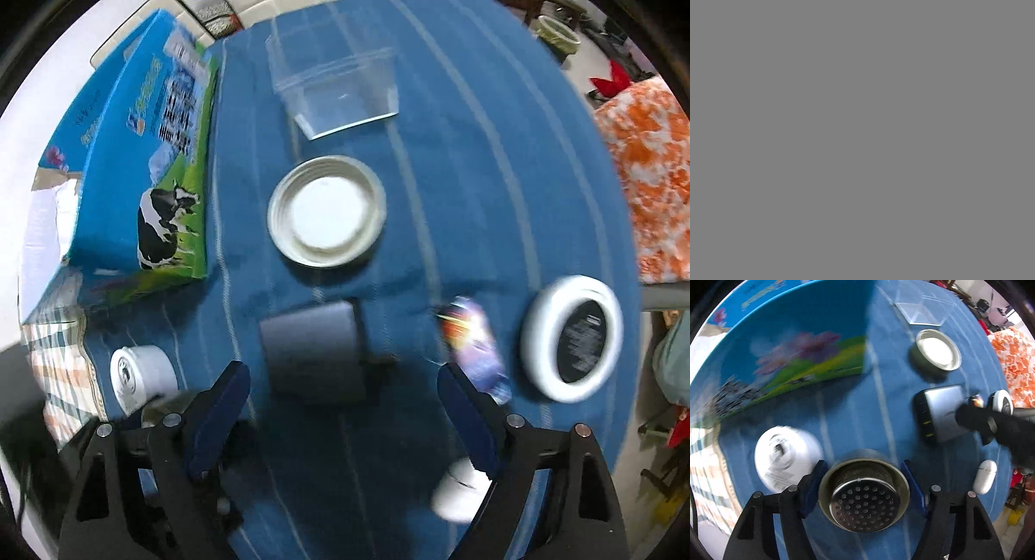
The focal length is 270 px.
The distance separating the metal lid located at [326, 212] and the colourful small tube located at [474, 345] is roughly 104 millimetres.
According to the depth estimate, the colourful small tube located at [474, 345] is 118 millimetres from the camera.
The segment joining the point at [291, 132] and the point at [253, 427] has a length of 192 millimetres.
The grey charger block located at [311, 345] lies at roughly 137 millimetres from the camera.
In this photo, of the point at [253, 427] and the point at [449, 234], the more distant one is the point at [253, 427].
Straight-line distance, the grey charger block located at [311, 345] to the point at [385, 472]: 93 millimetres.
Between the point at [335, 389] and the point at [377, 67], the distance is 202 millimetres.
